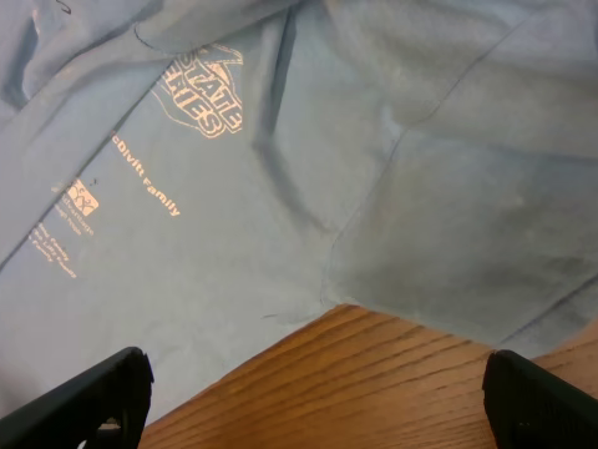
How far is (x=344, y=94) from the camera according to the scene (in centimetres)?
20.8

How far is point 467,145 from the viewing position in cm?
19.2

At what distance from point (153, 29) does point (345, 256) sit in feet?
0.55

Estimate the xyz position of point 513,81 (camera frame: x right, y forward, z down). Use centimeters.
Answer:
(9.0, 16.5, -6.0)

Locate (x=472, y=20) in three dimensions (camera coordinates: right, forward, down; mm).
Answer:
(78, 176, -91)

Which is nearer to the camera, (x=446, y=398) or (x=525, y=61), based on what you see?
(x=525, y=61)

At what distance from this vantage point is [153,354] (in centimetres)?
32.3

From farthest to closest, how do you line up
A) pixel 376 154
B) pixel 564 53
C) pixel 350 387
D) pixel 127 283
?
pixel 127 283, pixel 350 387, pixel 376 154, pixel 564 53

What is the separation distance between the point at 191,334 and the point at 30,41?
0.23 meters

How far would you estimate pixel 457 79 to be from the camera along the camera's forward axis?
6.86 inches

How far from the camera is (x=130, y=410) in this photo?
8.7cm

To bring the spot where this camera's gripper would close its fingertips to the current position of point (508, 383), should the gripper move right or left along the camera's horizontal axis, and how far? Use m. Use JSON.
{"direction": "right", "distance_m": 0.040}

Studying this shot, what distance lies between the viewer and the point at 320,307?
0.25 m

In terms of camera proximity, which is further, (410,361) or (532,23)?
(410,361)

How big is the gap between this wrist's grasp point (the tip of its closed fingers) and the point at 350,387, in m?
0.18

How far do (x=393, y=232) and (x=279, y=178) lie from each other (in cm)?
7.2

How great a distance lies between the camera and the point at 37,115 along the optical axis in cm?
29.2

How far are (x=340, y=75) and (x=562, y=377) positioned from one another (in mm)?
198

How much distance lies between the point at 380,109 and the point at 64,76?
214 millimetres

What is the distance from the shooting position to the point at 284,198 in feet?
0.78

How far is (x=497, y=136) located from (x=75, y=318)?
13.58 inches

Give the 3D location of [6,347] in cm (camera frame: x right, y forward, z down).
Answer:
(-28.0, 39.8, 11.8)

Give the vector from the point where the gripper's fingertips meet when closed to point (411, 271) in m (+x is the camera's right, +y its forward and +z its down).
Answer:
(0.059, 0.127, -0.009)

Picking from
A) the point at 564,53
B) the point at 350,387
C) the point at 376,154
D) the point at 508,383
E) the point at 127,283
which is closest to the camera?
the point at 508,383

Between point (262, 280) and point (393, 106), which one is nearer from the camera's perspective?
point (393, 106)

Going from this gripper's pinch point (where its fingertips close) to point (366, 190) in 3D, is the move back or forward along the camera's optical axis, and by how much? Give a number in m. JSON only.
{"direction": "forward", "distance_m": 0.123}

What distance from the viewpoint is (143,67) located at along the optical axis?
0.815 ft
